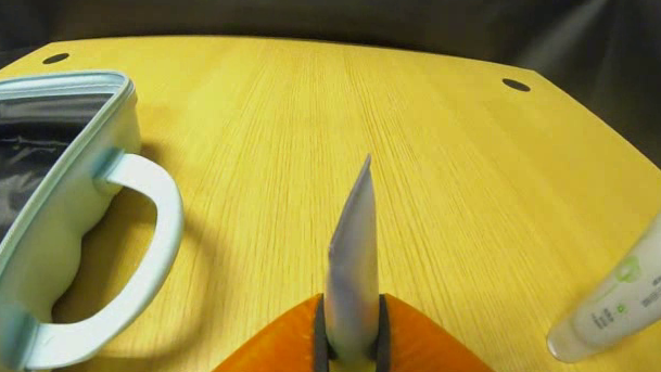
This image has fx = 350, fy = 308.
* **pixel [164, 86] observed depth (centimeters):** 39.5
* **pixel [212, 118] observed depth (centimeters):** 34.3
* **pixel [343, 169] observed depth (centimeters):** 29.5
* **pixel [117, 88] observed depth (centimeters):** 20.9
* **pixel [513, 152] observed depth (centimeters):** 34.5
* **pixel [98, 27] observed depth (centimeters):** 51.4
